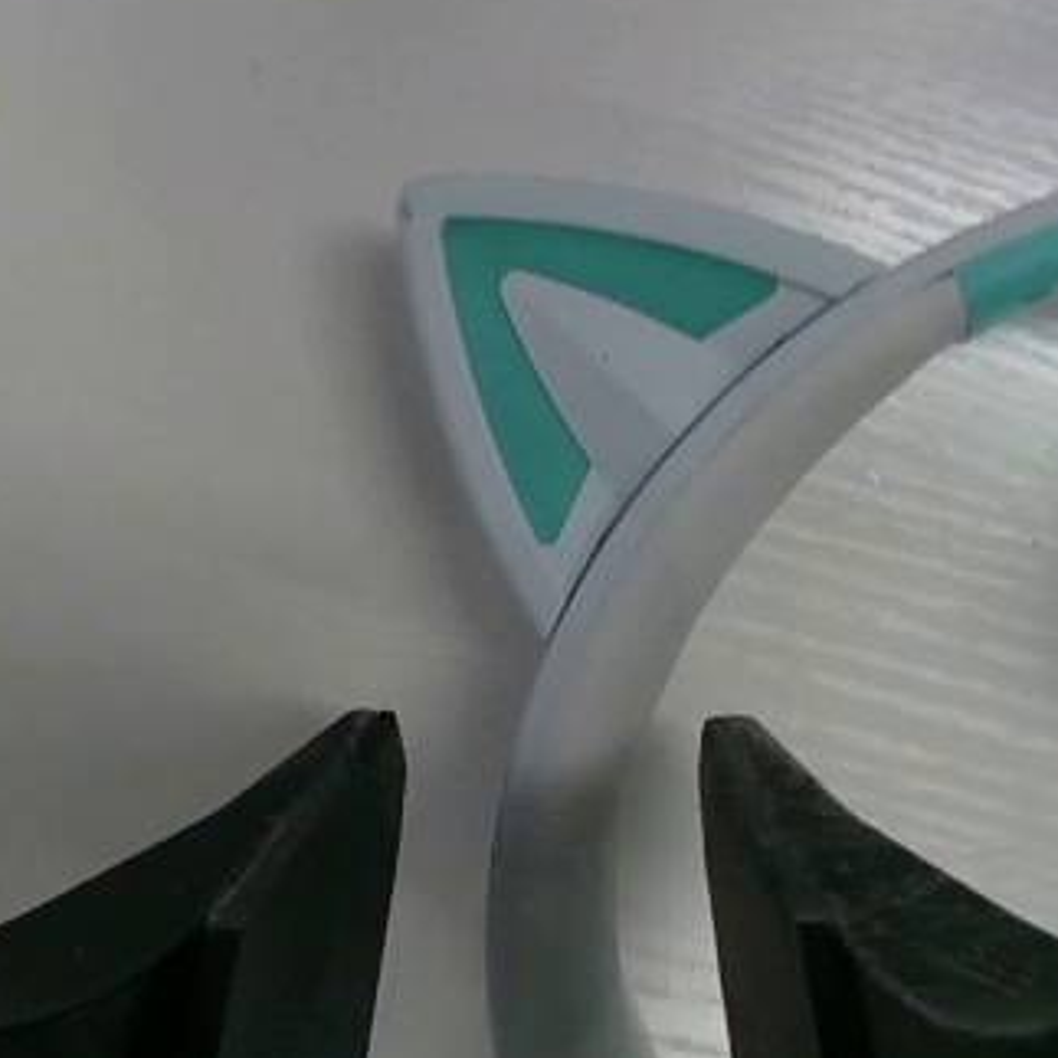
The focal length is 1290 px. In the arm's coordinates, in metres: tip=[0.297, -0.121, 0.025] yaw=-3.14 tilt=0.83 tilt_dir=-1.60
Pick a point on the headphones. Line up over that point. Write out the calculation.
Headphones: at (646, 365)
Spot straight below the gripper: (545, 737)
Offset right in the picture ≈ 0.011 m
Offset up in the picture ≈ 0.041 m
Picture right, in the arm's axes = (cos(yaw), sin(yaw)) = (cos(-3.14), sin(-3.14)) = (-1.000, -0.002)
Picture up, in the arm's axes = (-sin(yaw), cos(yaw)) = (0.002, -1.000)
Move = offset right · picture right + offset up · picture up = 0.011 · (-1.000, -0.002) + 0.041 · (0.002, -1.000) = (-0.011, -0.041) m
New position = tip + move = (0.297, -0.121) + (-0.011, -0.041) = (0.286, -0.162) m
Length of the move = √((-0.011)² + (-0.041)²) = 0.042 m
Lined up already (within 0.02 m)? 0.042 ≥ 0.02, so no
